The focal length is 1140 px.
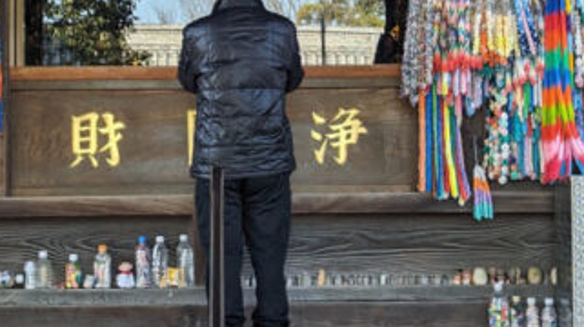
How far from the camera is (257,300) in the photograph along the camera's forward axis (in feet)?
17.7

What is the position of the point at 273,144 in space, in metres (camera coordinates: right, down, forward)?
(-0.08, -0.09, 5.24)

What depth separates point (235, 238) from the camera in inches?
209

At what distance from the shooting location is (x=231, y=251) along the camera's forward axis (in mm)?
5313

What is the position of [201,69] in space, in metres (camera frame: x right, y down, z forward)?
(-0.43, -0.44, 5.34)

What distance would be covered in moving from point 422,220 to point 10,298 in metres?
2.12

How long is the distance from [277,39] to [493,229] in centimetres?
157

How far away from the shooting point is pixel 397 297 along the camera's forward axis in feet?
19.1

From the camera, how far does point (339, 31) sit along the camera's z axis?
7.21 m

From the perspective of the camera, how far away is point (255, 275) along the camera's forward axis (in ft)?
18.0

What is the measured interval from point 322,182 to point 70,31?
219cm

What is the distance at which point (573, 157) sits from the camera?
5.77m

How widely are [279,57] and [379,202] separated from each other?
1.01 metres

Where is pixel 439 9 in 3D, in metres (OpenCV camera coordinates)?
(0.74, -0.78, 5.74)

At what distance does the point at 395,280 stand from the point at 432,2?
1434 mm

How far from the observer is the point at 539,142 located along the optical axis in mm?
5800

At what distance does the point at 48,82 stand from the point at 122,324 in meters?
1.30

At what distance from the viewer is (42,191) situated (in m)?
5.93
